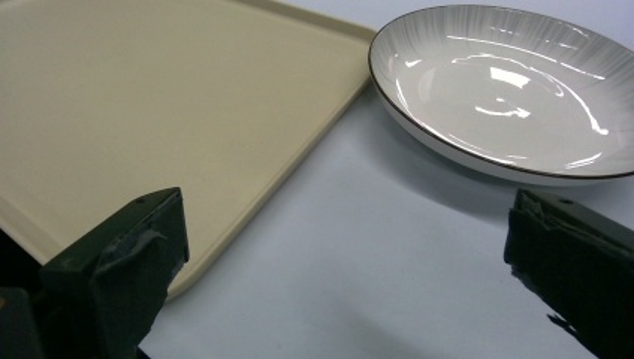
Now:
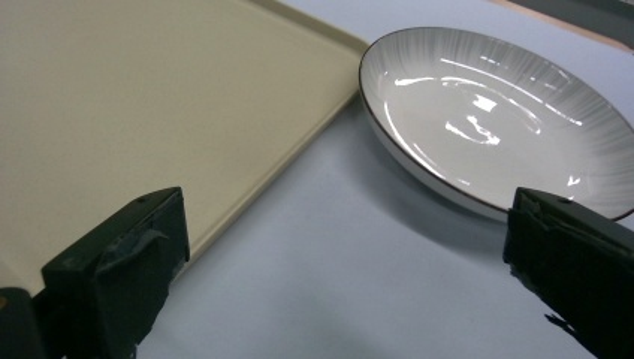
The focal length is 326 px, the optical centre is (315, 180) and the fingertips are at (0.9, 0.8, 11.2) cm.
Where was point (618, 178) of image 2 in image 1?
out of view
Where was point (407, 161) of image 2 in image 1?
[425, 137]
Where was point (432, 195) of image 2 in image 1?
[455, 166]
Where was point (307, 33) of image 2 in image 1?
[315, 30]
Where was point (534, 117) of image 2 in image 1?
[556, 80]
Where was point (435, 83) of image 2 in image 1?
[448, 59]
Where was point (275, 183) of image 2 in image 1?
[297, 170]
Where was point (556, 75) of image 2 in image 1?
[577, 35]
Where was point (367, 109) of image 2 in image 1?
[380, 94]
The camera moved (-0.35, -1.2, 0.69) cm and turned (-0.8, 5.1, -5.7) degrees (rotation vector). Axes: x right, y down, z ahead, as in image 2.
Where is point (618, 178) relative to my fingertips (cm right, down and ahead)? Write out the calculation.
Match in image 1: out of view, so can't triangulate
Depth ≈ 19.6 cm
Right of the camera ≈ 18.4 cm
Down from the camera ≈ -0.1 cm
From the fingertips = (right, down, depth) - fingertips = (18.4, -0.1, 19.6) - (0.9, 0.8, 11.2) = (17.5, -0.9, 8.4) cm
Is that point where the fingertips would close? no
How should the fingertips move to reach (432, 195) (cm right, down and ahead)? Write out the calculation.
Match in image 1: (455, 166)
Lens distortion: small
Without the rotation = (455, 166) rotated by (0.8, -5.1, 5.7) degrees = (423, 174)
Parallax in y = 174 - 195 = -21 px
Pixels from centre = 174 - 180 = -6 px
Depth = (focal length × move down - pixels from centre × move ahead) / parallax = (326 × (-1.2) - (-6) × 0.69) / (-21) = (-391.2 - (-4.14)) / (-21) = -387.06 / (-21) = 18.4 cm
Right of the camera = (x - centre x) × depth / focal length = (432 - 315) × 18.4 / 326 = 6.6 cm
Down from the camera = (y - centre y) × depth / focal length = (195 - 180) × 18.4 / 326 = 0.8 cm
From the fingertips = (right, down, depth) - fingertips = (6.6, 0.8, 18.4) - (0.9, 0.8, 11.2) = (5.7, 0.0, 7.2) cm
Is that point where the fingertips would close? no
